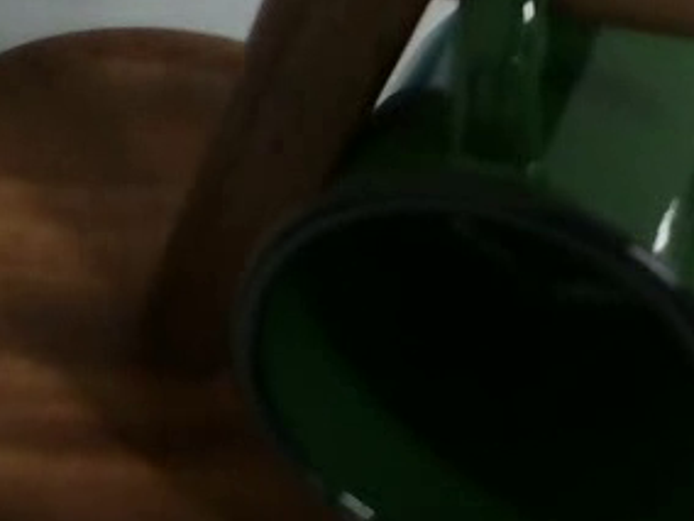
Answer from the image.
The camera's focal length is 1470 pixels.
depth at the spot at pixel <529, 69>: 22.1 cm
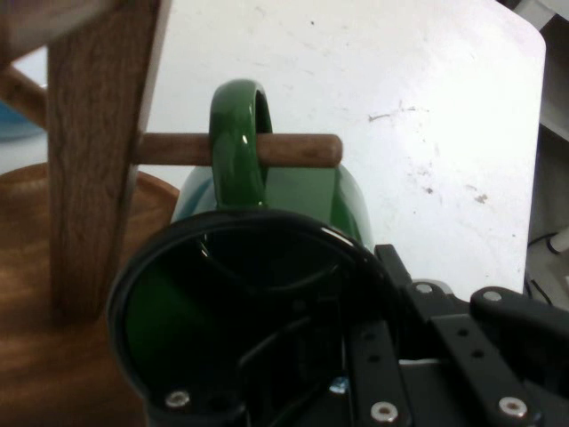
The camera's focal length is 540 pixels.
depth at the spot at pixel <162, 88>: 34.8 cm
